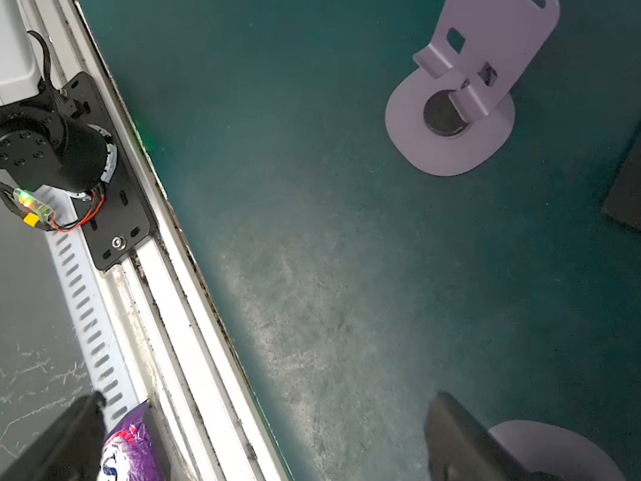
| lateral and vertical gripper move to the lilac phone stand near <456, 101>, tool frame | right: 0.120 meters and up: 0.021 meters |
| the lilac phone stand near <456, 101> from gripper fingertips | 0.215 meters |
